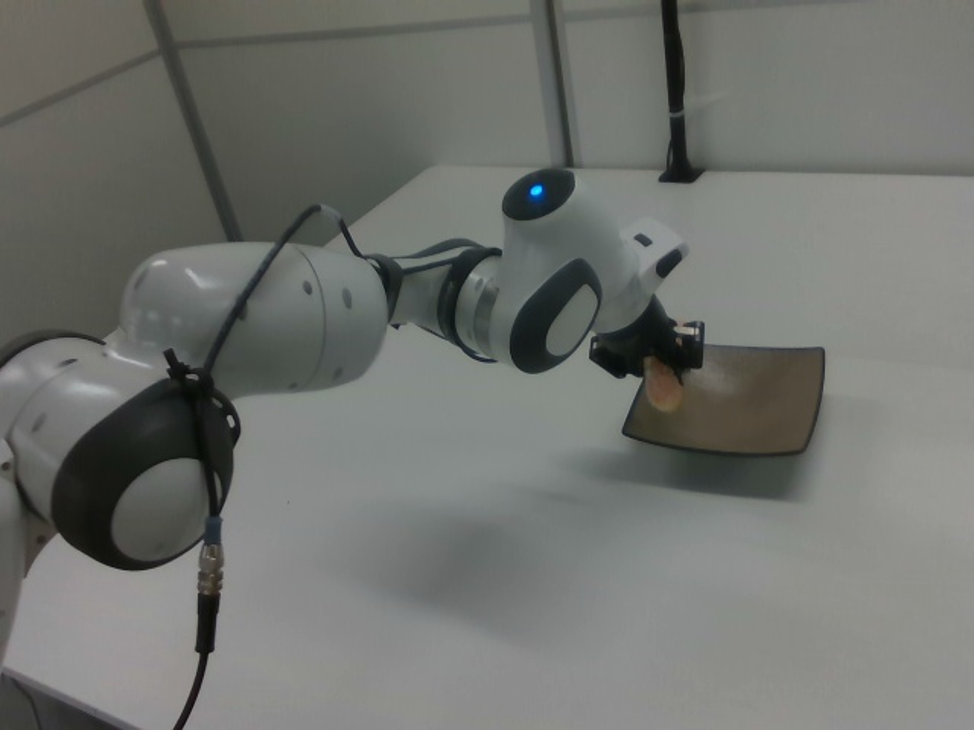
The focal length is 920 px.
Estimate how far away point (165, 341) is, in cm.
58.1
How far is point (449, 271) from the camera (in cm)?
86.4
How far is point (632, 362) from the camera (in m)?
1.022
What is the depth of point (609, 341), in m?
0.954
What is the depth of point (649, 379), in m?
1.062
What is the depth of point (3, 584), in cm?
55.2
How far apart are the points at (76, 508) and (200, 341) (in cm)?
12.6
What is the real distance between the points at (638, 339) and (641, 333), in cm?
0.9
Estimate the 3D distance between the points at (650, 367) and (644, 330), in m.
0.126
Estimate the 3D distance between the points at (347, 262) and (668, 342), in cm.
43.7
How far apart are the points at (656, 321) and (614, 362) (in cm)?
10.7
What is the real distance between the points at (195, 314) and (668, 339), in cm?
54.9
